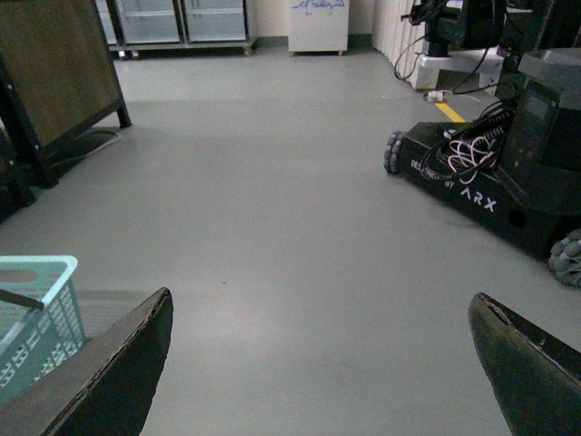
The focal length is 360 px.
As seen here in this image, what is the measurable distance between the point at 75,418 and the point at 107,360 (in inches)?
0.44

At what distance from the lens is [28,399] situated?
0.062 metres

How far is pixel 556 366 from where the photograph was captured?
0.232 feet

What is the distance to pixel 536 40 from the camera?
99.0 centimetres

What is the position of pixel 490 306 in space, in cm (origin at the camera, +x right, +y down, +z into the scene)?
(5.1, 2.1, 9.1)

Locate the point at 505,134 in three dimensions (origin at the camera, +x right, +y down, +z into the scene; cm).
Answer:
(56.6, -23.1, 94.6)

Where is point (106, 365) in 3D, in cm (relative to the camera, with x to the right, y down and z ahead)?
(-3.6, 2.8, 7.0)

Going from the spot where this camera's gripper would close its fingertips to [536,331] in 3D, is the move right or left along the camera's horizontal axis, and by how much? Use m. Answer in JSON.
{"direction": "right", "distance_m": 0.048}

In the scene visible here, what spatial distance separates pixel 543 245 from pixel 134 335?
3.260ft

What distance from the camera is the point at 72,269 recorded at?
0.640m

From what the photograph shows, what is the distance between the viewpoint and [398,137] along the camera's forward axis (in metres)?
1.216

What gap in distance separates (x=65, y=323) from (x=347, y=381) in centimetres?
52.4

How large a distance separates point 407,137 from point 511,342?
3.848 feet

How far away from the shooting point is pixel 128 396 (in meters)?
0.077

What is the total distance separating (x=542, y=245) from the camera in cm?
84.7

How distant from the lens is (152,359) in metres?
0.086

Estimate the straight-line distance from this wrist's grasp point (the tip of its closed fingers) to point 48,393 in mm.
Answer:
63

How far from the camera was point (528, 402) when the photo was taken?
0.256 ft

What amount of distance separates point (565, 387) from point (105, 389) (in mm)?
88
